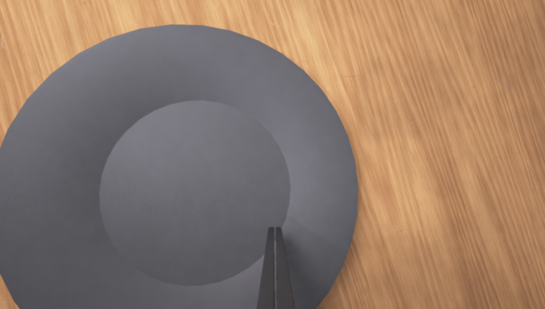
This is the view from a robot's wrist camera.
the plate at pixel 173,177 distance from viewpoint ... 13.6cm
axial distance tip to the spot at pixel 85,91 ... 2.2cm
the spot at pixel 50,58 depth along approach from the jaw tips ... 3.8cm
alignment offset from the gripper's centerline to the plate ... left 5.8cm, up 2.6cm
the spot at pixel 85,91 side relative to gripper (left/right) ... left
